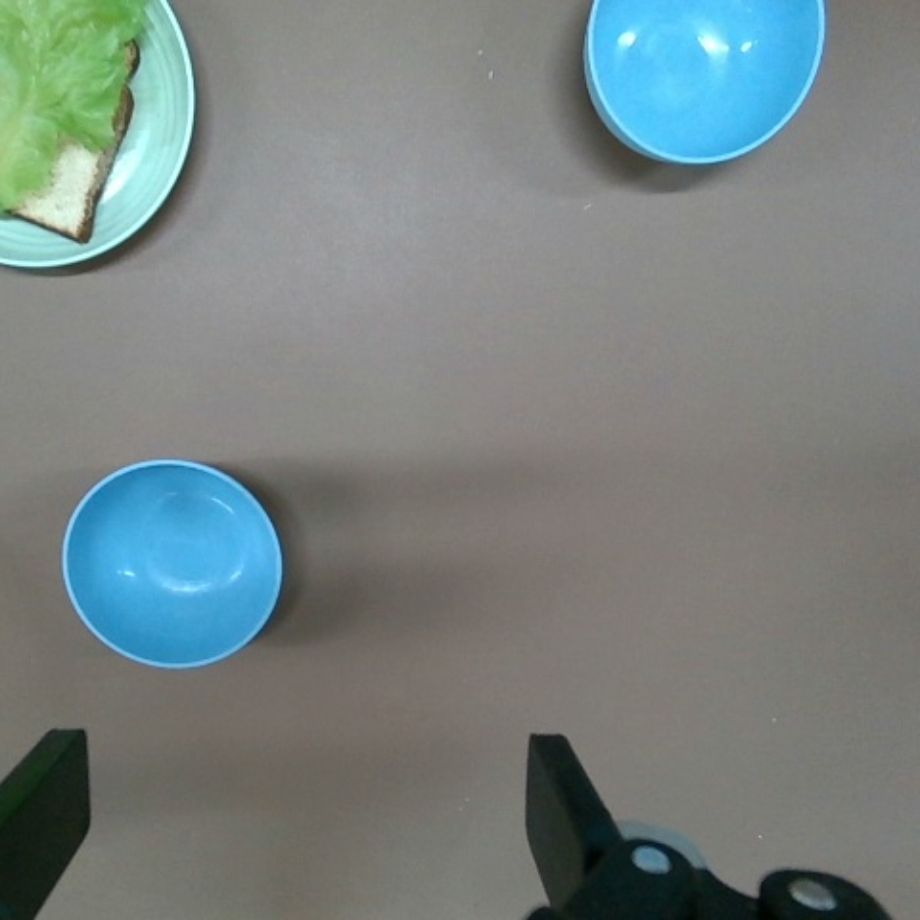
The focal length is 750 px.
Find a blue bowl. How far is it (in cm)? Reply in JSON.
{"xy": [171, 551], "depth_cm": 49.8}
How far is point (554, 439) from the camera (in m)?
0.502
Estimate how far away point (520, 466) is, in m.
0.506
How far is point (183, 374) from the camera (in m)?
0.489
